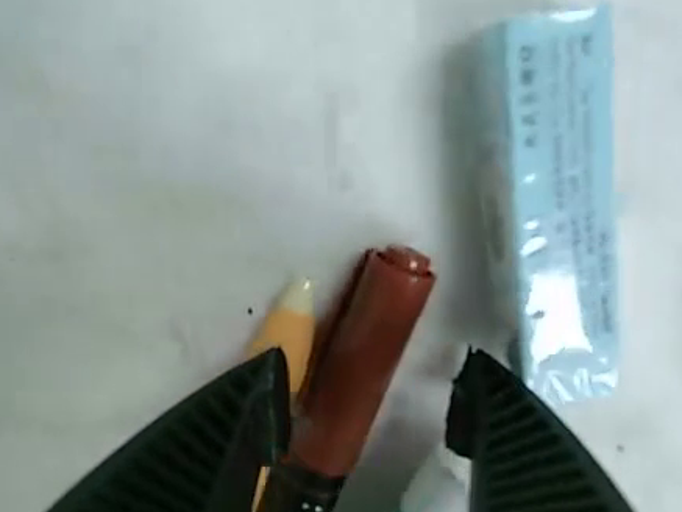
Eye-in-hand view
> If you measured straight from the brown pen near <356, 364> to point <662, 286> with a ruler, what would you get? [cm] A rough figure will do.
approx. 6 cm
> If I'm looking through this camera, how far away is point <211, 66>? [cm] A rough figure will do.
approx. 13 cm
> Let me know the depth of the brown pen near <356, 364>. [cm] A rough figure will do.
approx. 14 cm
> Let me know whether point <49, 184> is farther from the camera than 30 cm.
no
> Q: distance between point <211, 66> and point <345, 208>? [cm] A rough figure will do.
approx. 4 cm
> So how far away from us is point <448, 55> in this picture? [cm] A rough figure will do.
approx. 13 cm
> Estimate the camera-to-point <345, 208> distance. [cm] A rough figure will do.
approx. 14 cm
